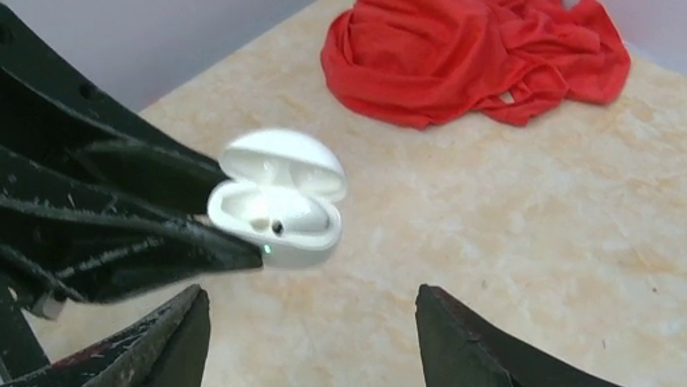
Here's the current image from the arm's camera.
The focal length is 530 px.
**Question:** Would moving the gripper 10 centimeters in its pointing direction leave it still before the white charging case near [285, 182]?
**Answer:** no

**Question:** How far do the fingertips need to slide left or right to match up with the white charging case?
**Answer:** left 1.2 centimeters

